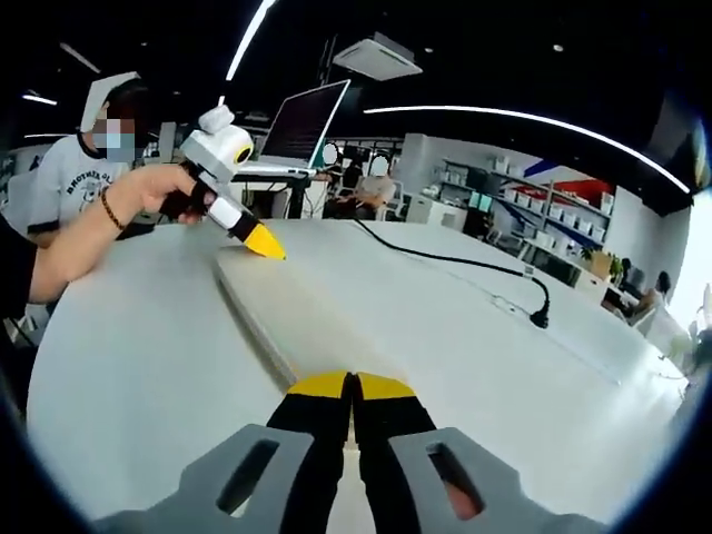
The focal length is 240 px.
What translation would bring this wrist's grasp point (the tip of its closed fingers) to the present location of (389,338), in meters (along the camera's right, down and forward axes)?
(0.024, 0.013, 0.084)

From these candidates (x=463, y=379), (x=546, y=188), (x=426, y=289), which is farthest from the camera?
(x=546, y=188)

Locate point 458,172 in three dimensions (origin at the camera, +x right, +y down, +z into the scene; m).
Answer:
(2.481, -2.184, 4.782)

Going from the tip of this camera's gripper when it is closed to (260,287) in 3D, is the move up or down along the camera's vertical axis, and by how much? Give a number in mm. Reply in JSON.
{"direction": "up", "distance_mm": 37}

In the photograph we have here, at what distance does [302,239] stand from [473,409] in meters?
0.380

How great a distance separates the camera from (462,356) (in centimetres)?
20.1

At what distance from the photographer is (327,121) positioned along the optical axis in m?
0.450

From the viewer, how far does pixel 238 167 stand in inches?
9.62

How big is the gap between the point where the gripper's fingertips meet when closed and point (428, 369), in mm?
81

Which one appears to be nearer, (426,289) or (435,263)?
(426,289)

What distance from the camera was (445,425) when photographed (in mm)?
126

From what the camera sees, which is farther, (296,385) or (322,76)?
(322,76)

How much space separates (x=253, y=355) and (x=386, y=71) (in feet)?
11.949

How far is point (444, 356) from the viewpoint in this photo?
0.648 ft

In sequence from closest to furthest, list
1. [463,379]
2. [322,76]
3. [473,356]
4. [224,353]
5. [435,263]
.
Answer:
[224,353] → [463,379] → [473,356] → [435,263] → [322,76]

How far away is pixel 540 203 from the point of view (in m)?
3.426

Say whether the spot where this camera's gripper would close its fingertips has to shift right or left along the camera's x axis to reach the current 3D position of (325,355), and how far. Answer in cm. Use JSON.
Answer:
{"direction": "left", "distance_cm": 2.8}

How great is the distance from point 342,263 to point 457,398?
258mm

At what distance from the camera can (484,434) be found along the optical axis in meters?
0.117

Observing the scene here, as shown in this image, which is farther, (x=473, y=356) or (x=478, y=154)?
(x=478, y=154)

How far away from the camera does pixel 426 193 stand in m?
4.031

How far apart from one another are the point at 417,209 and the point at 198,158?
331.4 centimetres

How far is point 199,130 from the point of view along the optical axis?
0.630ft

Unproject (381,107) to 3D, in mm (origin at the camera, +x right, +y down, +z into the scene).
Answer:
(594, -3340, 4089)

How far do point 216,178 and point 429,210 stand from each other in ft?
10.452

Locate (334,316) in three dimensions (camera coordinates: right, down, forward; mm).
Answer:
(-14, 37, 172)

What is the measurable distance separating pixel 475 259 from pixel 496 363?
0.433 metres
